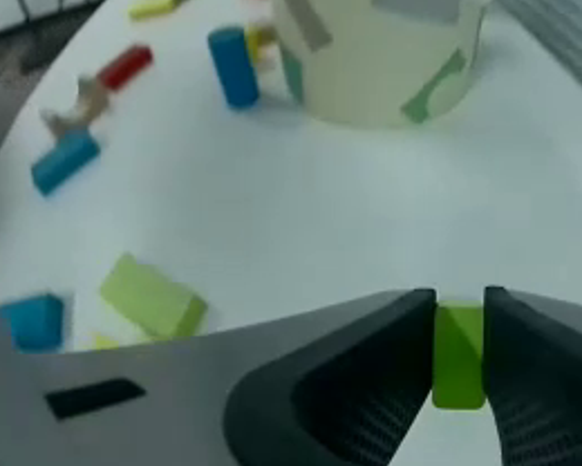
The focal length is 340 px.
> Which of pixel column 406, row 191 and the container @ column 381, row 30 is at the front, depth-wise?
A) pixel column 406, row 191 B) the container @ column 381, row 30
B) the container @ column 381, row 30
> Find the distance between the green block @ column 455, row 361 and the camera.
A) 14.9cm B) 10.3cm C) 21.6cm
B) 10.3cm
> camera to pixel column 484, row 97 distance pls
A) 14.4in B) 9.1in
B) 9.1in
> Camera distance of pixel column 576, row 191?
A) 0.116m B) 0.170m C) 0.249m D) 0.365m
B) 0.170m
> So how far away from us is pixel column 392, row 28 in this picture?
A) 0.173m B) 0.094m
A) 0.173m
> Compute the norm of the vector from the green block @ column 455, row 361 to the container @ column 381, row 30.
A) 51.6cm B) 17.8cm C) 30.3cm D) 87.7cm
B) 17.8cm
